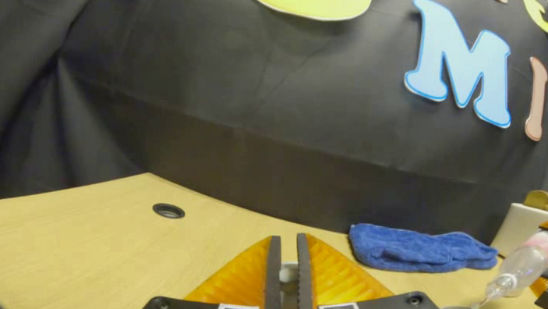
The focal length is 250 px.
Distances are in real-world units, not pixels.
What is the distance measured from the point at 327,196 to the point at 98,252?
44.7 cm

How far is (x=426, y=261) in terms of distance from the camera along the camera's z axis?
364mm

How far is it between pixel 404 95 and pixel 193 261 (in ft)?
1.772

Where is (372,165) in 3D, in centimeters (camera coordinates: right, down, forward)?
(21.2, 3.0, 51.0)

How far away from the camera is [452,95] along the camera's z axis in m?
0.477

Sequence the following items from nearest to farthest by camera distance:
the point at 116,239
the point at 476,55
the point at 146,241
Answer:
the point at 116,239, the point at 146,241, the point at 476,55

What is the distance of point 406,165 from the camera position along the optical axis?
0.505 metres

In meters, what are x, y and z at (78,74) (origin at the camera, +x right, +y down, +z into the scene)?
(-0.529, -0.218, 0.480)

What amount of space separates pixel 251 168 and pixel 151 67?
35.1 cm

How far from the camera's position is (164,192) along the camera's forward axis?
49.5 centimetres

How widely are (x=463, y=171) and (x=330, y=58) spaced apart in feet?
1.518

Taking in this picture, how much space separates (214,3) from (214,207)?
0.530 meters

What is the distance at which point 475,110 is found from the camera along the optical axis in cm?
47.1

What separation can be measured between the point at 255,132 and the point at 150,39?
364mm

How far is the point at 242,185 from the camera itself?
54.1cm

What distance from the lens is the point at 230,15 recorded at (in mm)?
479

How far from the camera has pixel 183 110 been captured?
511 mm

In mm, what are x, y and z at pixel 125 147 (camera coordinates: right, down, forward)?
(-366, -10, 538)

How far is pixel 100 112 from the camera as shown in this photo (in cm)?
50.7

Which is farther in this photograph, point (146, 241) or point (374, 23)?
point (374, 23)

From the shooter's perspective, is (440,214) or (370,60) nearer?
(370,60)

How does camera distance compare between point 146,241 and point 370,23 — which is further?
point 370,23

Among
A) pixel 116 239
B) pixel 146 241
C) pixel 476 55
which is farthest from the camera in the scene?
pixel 476 55
